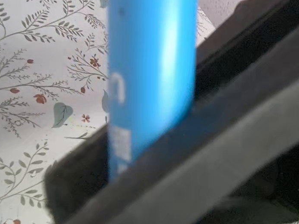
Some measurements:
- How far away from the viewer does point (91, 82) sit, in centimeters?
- About 36.5 centimeters.
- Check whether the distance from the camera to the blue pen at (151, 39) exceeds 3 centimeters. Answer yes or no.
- yes
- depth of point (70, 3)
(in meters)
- 0.430 meters, roughly.
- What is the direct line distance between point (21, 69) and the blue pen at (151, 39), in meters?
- Approximately 0.312 meters.
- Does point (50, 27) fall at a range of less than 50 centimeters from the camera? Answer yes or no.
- yes
